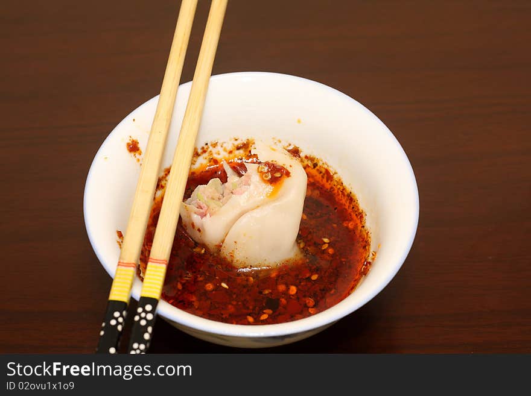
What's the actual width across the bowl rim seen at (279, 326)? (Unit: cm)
I'd estimate 9.5 centimeters.
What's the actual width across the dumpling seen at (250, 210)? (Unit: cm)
I'd estimate 4.1 centimeters.
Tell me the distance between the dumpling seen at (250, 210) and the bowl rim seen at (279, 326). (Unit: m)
My estimate is 0.065 meters.
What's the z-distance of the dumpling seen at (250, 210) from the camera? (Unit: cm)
31.9 centimeters.
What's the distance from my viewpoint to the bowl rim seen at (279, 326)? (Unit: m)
I'd estimate 0.264 meters.
